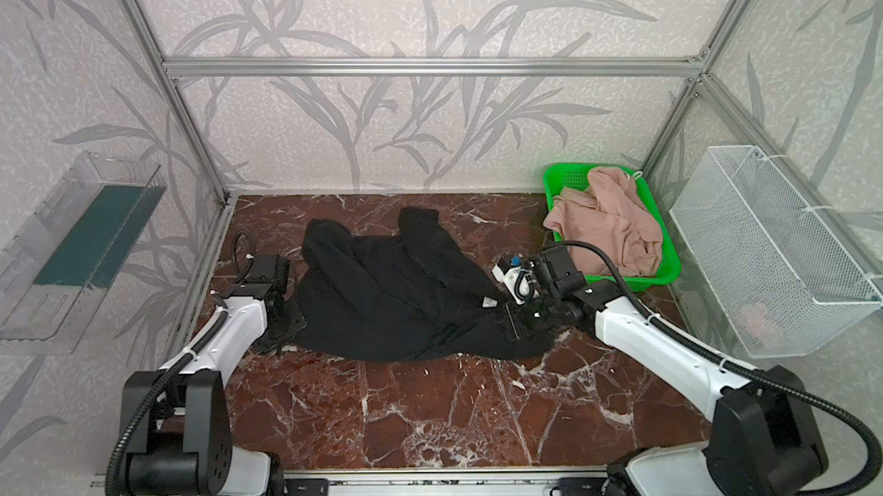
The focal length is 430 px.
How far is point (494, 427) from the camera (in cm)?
83.9
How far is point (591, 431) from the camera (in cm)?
83.4
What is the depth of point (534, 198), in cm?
124.1
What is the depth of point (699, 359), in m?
0.487
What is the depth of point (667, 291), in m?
1.045
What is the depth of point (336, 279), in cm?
102.3
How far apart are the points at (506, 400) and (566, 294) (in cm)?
34.1
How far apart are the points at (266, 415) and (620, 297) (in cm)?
68.9
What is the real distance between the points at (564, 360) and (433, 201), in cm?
53.8
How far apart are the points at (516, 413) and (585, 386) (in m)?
0.160
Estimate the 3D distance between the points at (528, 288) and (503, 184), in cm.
55.5
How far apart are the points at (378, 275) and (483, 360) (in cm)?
30.2
